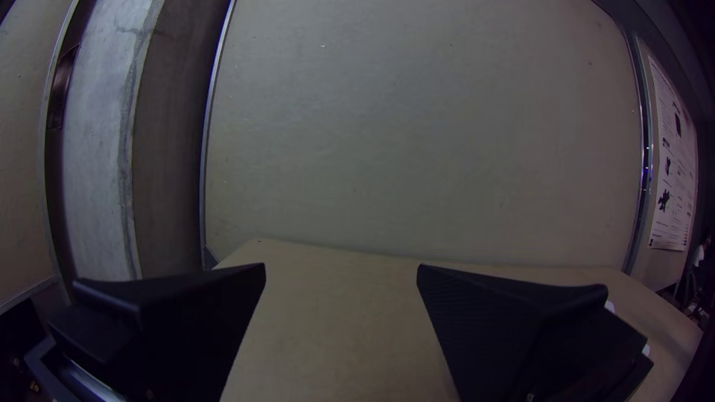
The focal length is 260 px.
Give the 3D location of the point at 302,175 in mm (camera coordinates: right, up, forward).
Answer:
(-87, 65, 574)

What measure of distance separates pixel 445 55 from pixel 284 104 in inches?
15.73

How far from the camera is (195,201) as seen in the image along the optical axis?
0.61m

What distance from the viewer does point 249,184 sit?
58.8 cm

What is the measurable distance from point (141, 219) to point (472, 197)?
754 millimetres

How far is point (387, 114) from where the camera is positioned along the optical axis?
1.759 ft

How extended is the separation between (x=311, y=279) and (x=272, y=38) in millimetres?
554

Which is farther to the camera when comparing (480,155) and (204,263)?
(204,263)

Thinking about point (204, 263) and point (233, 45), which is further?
point (204, 263)

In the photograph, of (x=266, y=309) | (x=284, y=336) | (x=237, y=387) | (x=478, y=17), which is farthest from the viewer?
(x=478, y=17)

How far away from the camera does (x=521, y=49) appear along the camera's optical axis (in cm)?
46.5

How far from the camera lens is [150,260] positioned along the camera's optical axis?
474 mm

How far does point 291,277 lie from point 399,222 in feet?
0.91

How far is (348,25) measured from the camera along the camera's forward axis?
50.4 centimetres

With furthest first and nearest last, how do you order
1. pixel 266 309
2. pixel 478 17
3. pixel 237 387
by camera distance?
pixel 478 17 → pixel 266 309 → pixel 237 387

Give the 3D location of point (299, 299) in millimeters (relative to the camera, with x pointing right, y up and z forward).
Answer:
(-60, -139, 353)

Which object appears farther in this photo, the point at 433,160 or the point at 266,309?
the point at 433,160

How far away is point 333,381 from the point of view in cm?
21.0

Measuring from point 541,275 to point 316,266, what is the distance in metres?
0.54

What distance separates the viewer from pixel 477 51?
1.594ft

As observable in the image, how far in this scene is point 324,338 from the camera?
0.28 m

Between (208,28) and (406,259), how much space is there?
2.468ft

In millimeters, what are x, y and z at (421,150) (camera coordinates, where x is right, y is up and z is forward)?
(177, 118, 542)
